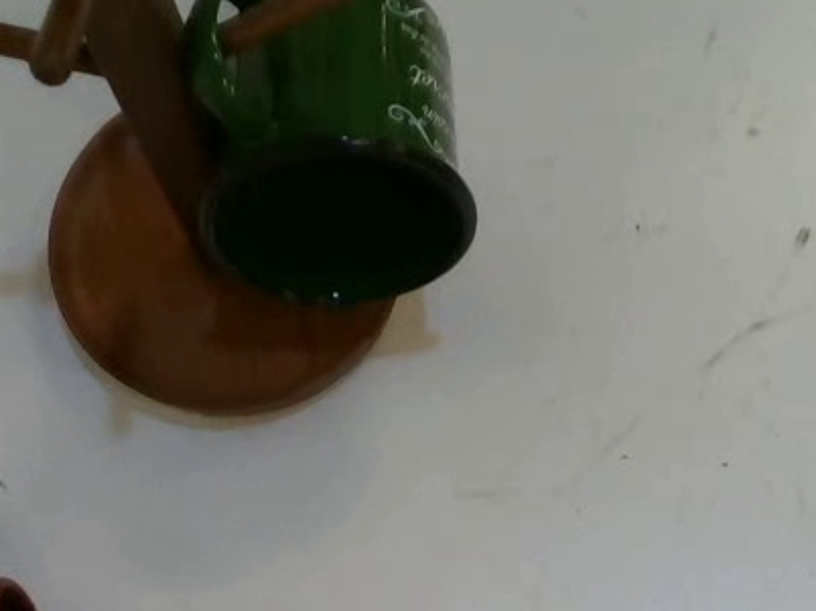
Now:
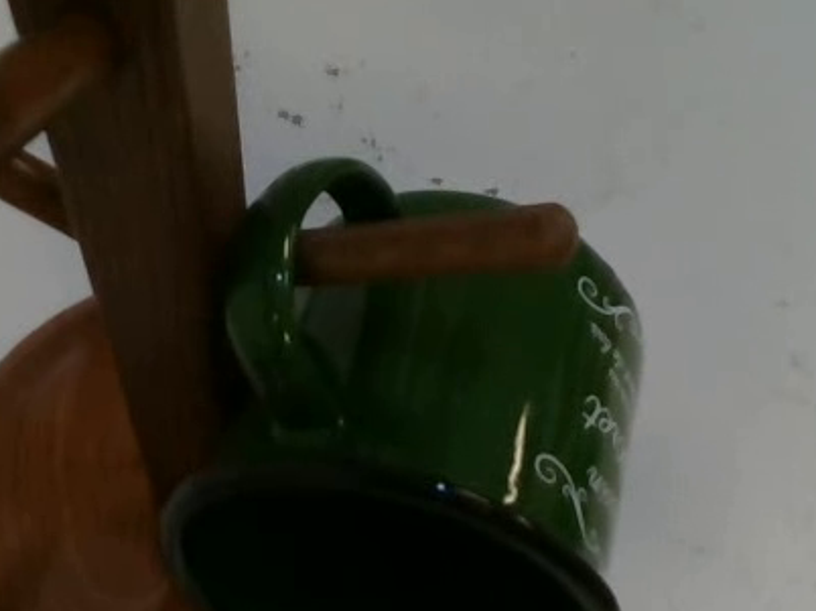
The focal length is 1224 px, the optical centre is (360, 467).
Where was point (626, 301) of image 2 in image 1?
[421, 5]
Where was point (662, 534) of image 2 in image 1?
[521, 158]
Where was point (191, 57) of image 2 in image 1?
out of view
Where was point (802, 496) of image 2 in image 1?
[606, 101]
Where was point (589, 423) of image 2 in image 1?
[415, 81]
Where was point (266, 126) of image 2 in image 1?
out of view
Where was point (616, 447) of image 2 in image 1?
[437, 92]
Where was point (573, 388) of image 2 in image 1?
[401, 65]
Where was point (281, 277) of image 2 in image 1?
[217, 55]
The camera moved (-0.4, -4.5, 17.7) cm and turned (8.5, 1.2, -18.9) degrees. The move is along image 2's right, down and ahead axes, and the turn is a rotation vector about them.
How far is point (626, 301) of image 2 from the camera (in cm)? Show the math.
Same point in image 1: (421, 5)
Lens distortion: small
Corrected for the turn = (421, 5) rotated by (-8.5, -1.2, 18.9) degrees = (505, 238)
Shift in x = 505 − 626 = -121 px
Pixels from centre = 505 − 360 = 145 px
Depth = (focal length × move right − pixels from centre × move ahead) / shift = (1224 × (-0.4) − 145 × 17.7) / (-121) = (-489.6 − 2566.5) / (-121) = -3056.1 / (-121) = 25.3 cm
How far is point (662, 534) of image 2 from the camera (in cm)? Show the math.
Same point in image 1: (521, 158)
Lens distortion: small
Corrected for the turn = (521, 158) rotated by (-8.5, -1.2, 18.9) degrees = (552, 405)
Shift in y = 405 − 534 = -129 px
Pixels from centre = 405 − 467 = -62 px
Depth = (focal length × move down − pixels from centre × move ahead) / shift = (1224 × (-4.5) − (-62) × 17.7) / (-129) = (-5508 − (-1097.4)) / (-129) = -4410.6 / (-129) = 34.2 cm
